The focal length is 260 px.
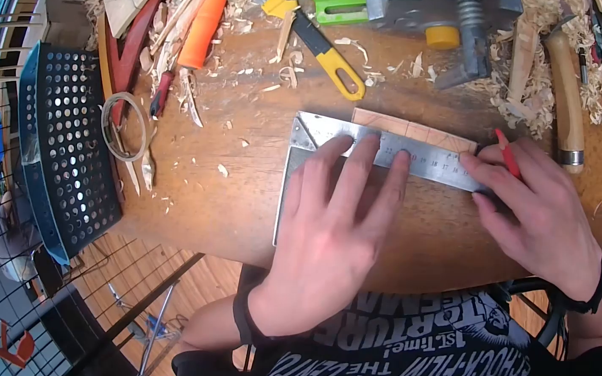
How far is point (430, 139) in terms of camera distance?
18.6 centimetres

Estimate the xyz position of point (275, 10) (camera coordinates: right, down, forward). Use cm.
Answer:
(-2.8, -15.8, 19.3)

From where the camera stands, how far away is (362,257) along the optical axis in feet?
0.50

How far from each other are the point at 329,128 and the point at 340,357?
21.3cm

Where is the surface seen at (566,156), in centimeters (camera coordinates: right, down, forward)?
(23.7, -2.8, 14.0)

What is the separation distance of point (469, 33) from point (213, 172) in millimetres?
248

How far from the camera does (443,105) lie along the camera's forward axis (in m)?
0.19

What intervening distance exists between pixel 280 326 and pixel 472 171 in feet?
0.64

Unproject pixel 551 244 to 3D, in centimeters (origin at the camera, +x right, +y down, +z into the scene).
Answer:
(16.3, 3.9, 10.8)

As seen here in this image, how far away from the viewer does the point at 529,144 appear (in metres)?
0.13

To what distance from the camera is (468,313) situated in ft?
0.67

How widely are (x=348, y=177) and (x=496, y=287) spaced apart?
0.32 metres

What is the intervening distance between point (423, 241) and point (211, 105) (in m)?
0.25

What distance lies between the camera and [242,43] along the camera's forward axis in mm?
216

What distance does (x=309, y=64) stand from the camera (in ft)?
0.68

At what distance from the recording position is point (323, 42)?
19.5cm

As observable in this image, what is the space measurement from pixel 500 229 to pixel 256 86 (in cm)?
24.3

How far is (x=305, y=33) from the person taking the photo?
0.20m

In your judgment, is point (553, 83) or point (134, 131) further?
point (134, 131)
